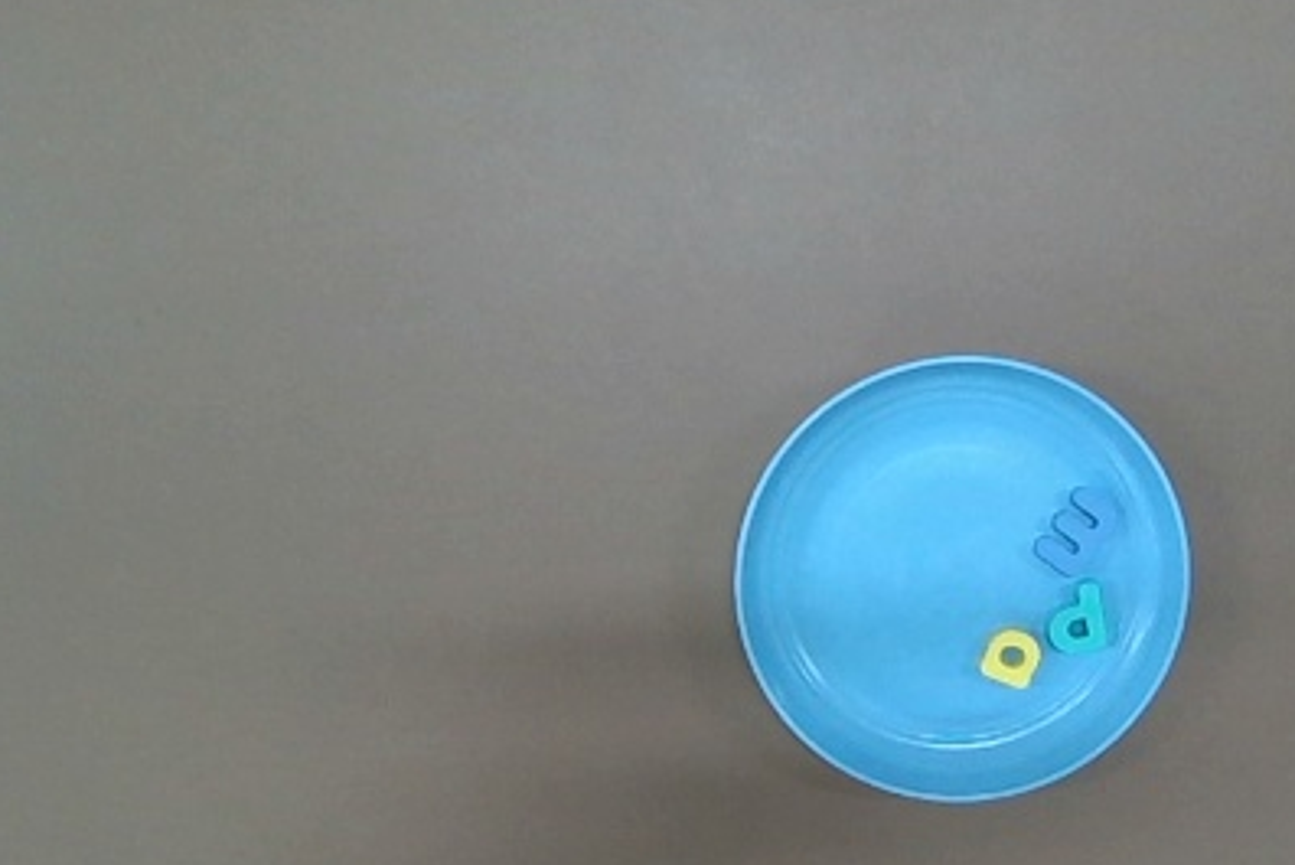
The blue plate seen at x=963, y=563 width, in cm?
About 19.8 centimeters.
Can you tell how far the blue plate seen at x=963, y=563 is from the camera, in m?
Looks like 0.566 meters.
